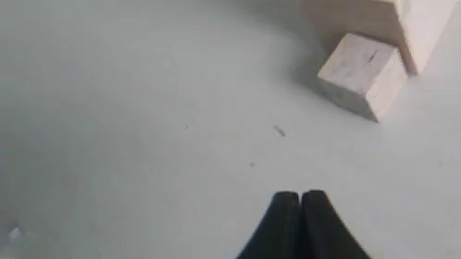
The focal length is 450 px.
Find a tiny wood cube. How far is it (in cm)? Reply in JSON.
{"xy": [363, 77], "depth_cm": 28.5}
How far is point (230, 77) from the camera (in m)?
0.390
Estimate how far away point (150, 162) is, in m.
0.375
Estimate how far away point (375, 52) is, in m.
0.292
